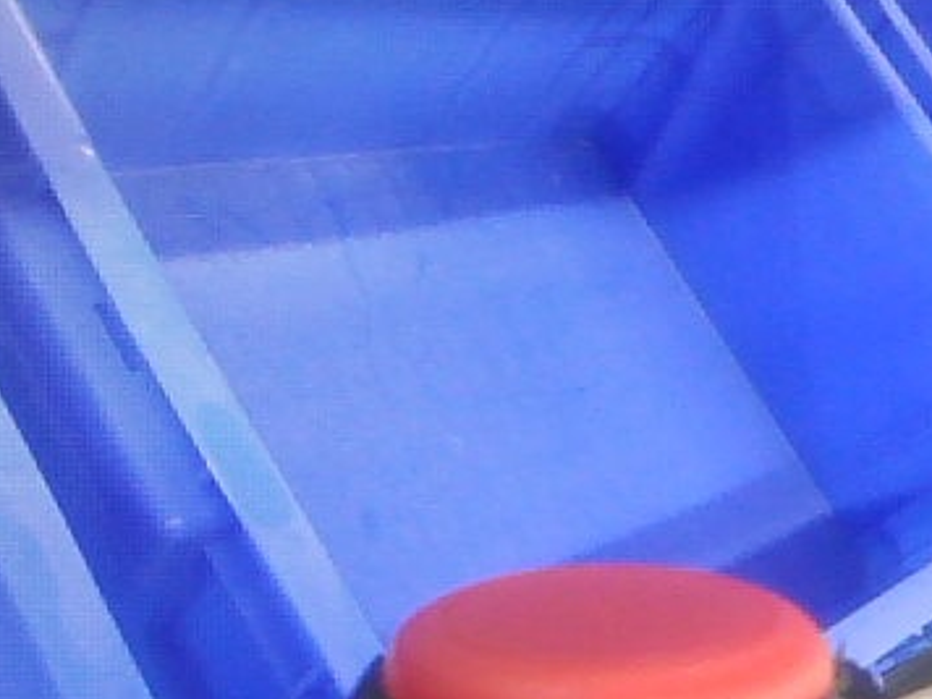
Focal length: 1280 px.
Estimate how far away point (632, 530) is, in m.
0.595
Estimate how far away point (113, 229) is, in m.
0.297
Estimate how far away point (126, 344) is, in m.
0.292
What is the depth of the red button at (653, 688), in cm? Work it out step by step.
True size ≈ 3.1 cm
Edge pixels: (386, 688), (831, 688)
Size in pixels = 831 - 386 = 445 px
Distance = focal length * true size / size in pixels = 1280 * 3.1 / 445 = 8.9 cm
